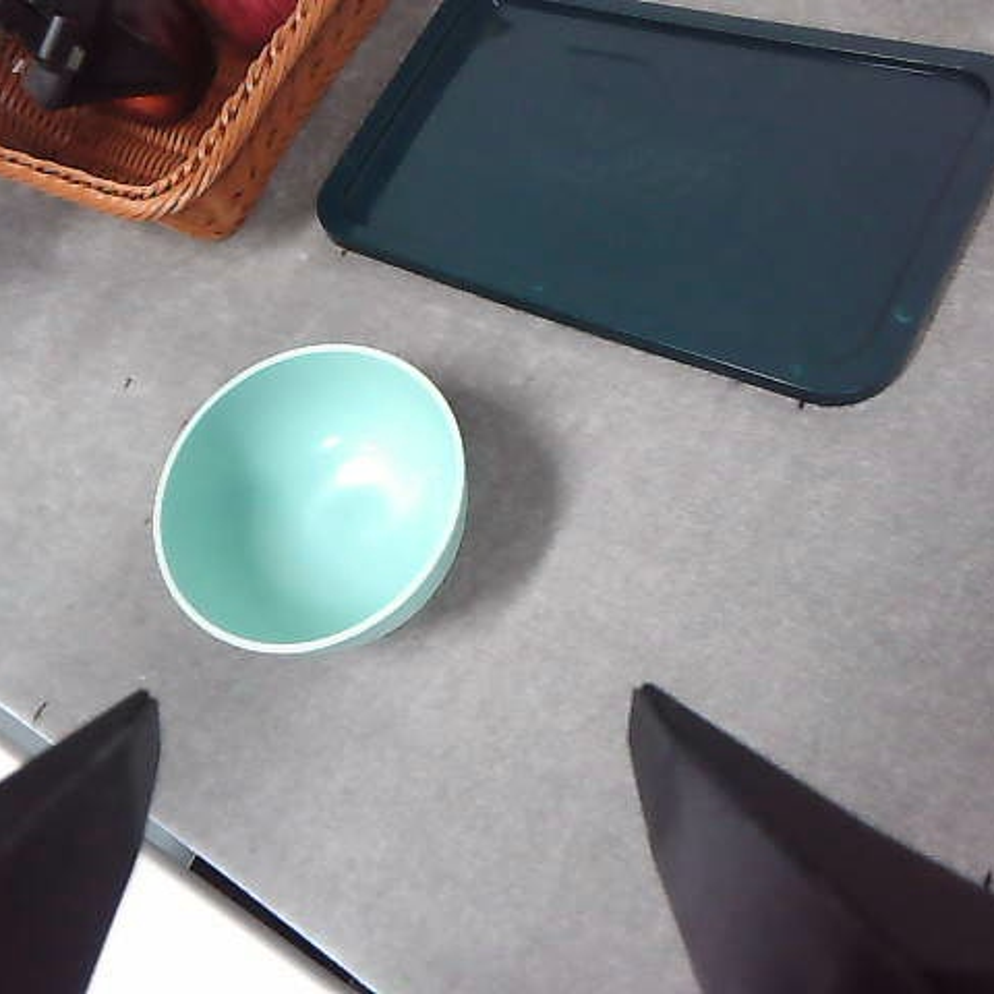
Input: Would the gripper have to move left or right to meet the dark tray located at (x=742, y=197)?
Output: right
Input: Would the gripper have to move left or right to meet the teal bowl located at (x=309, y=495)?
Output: left
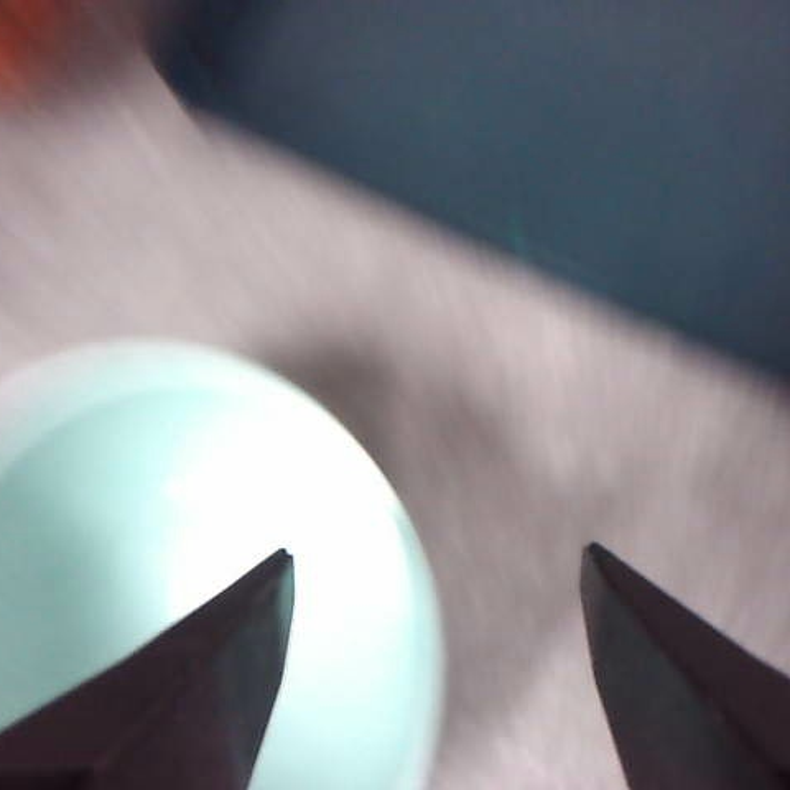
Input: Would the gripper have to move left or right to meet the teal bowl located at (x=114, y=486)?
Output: left
